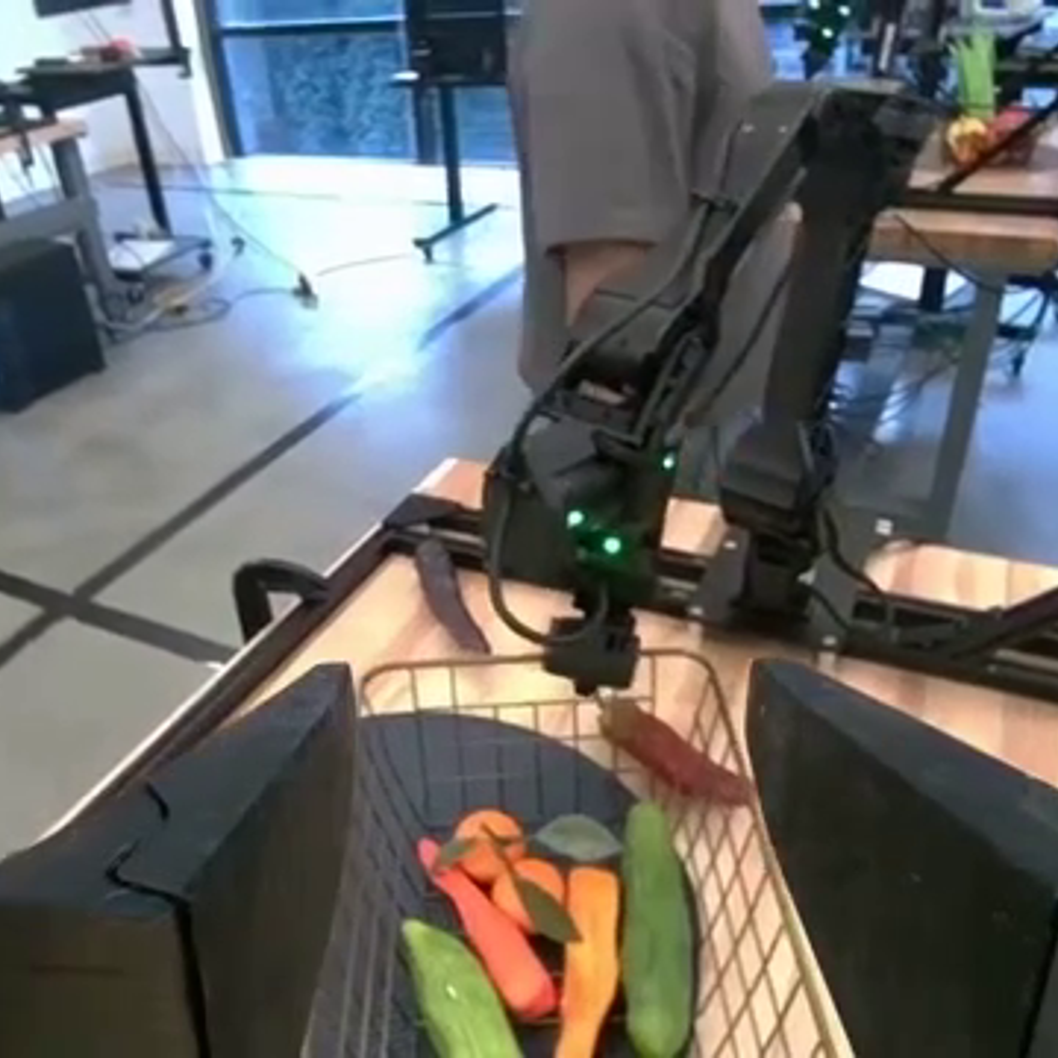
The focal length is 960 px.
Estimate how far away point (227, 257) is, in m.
4.849
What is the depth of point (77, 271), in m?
3.590
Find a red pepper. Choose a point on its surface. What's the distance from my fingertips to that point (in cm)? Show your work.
Where the fingertips would meet: at (550, 706), depth ~ 11.0 cm
Red pepper: at (639, 733), depth ~ 68.3 cm
Ahead = object depth - fingertip depth = 68.3 - 11.0 = 57.3 cm
Right of the fingertips ~ 11.7 cm
Down from the fingertips ~ 12.0 cm
Distance = sqrt(ahead**2 + right**2 + down**2) = sqrt(57.3**2 + 11.7**2 + 12.0**2) = 59.7 cm
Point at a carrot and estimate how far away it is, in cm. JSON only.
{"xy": [521, 980], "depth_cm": 51.4}
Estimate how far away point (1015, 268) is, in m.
1.787
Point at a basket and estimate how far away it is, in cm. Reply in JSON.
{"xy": [474, 733], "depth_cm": 72.8}
